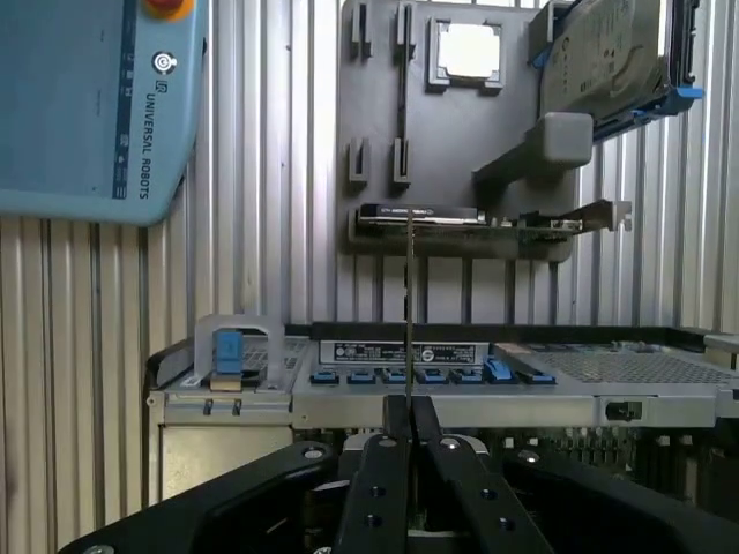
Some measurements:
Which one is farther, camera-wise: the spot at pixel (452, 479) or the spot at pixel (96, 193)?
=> The spot at pixel (96, 193).
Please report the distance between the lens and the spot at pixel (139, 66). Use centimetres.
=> About 33.9 centimetres.
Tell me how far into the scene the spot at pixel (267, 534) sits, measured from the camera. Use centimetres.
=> About 9.5 centimetres.
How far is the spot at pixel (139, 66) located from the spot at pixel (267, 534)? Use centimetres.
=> About 36.0 centimetres.
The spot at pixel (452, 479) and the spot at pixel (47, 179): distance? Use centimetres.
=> About 38.5 centimetres.
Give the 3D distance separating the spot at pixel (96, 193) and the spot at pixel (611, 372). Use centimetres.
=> About 39.0 centimetres.
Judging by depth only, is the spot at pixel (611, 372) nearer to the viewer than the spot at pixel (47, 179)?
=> Yes.
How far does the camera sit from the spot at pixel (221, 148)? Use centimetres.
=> About 38.4 centimetres.
